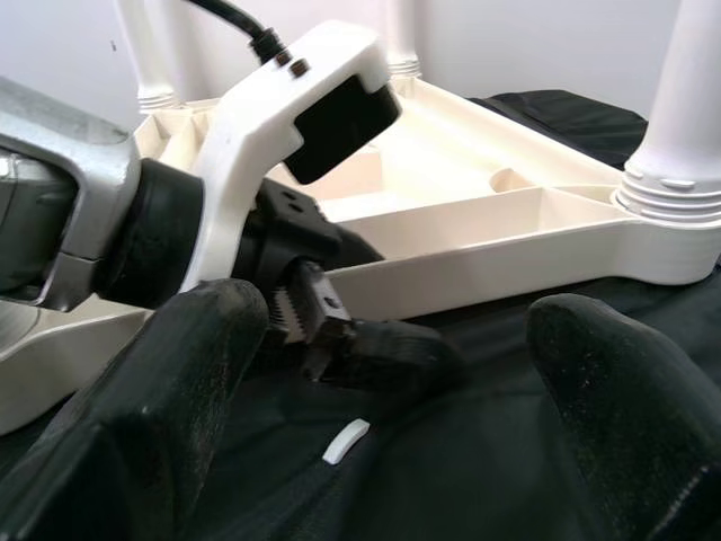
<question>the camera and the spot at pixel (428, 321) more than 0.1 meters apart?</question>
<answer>Yes</answer>
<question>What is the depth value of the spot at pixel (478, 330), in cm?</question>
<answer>22.0 centimeters</answer>
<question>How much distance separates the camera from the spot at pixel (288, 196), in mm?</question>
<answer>184 millimeters</answer>
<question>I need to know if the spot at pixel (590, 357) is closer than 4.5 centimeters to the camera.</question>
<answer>No</answer>
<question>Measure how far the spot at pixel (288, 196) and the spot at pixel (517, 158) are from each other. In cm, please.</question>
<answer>22.8 centimeters</answer>
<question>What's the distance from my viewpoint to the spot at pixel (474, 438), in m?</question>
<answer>0.167 meters</answer>
